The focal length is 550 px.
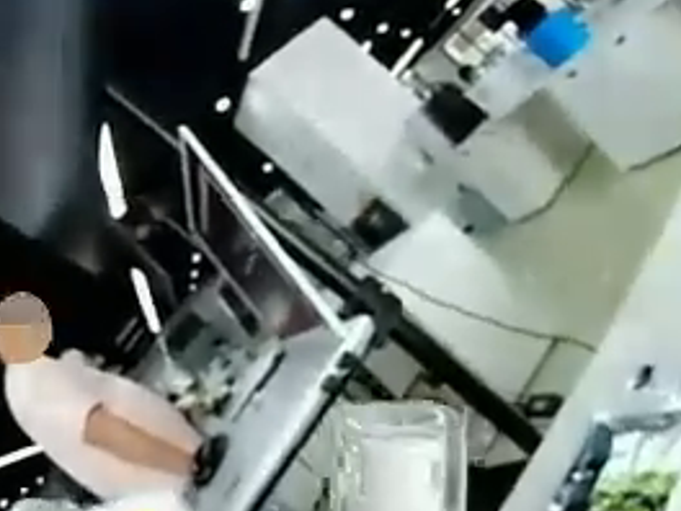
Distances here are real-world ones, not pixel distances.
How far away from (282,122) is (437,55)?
1976 millimetres

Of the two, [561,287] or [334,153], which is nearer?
[561,287]

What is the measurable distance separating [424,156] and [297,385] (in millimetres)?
4182

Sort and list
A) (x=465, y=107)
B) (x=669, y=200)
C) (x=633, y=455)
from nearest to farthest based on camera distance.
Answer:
(x=633, y=455), (x=669, y=200), (x=465, y=107)

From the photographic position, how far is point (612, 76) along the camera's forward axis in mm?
2451

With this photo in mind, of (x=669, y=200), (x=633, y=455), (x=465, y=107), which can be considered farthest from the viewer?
(x=465, y=107)

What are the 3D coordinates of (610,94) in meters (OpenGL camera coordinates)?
(1.369, 0.904, -2.539)

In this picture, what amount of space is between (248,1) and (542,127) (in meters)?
2.36

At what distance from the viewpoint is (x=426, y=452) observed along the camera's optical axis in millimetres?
80

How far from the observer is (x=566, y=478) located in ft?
1.20

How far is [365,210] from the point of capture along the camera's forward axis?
195.01 inches

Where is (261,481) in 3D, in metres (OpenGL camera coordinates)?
(-0.069, -0.184, -0.421)

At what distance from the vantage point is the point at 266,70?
182.48 inches

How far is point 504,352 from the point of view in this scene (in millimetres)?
1998

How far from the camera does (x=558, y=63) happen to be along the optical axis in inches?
108.33

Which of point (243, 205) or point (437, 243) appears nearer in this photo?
point (243, 205)

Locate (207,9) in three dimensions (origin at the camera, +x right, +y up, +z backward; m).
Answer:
(-0.977, 1.792, -3.570)

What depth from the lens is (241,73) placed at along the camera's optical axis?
183.49 inches

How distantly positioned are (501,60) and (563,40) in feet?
1.78

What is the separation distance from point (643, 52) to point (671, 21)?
0.23 metres

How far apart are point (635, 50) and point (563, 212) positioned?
1246 mm

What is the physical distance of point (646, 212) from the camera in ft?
7.47
